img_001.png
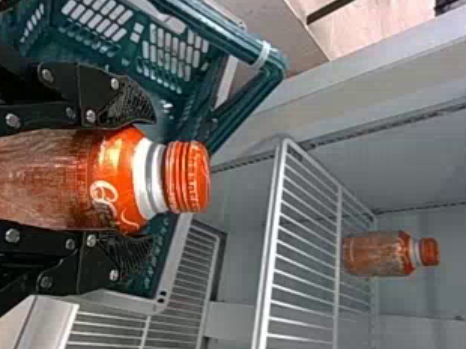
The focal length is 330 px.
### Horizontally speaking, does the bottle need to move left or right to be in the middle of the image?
left

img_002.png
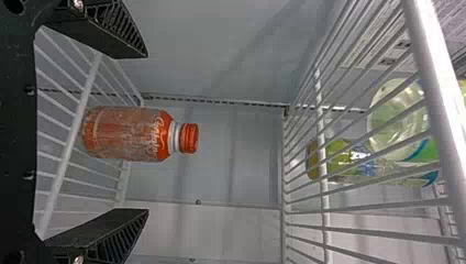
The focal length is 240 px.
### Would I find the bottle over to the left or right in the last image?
left

